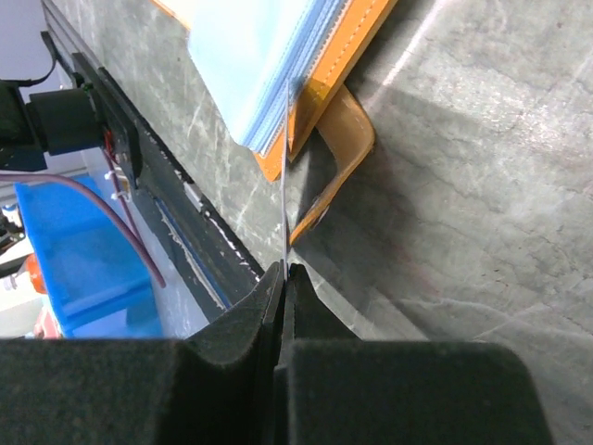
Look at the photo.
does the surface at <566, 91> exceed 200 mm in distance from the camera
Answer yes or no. No
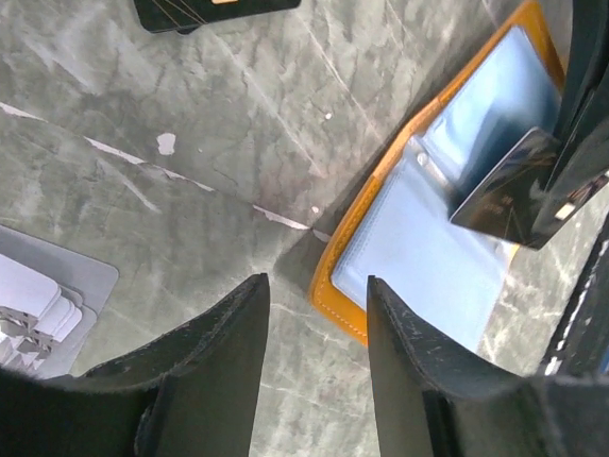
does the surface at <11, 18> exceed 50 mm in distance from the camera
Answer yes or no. Yes
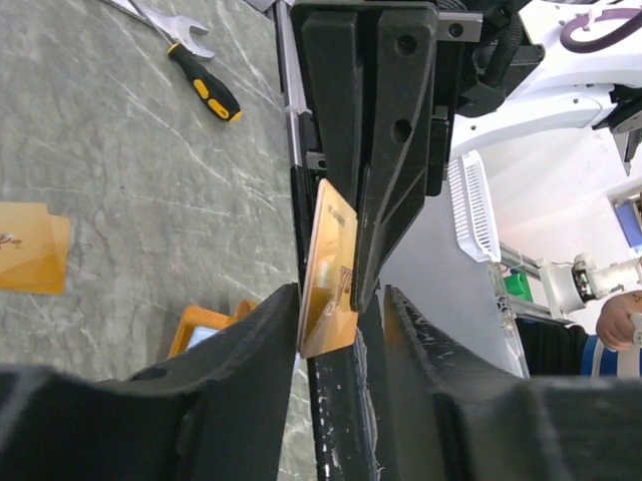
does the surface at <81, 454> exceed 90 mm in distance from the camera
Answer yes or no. No
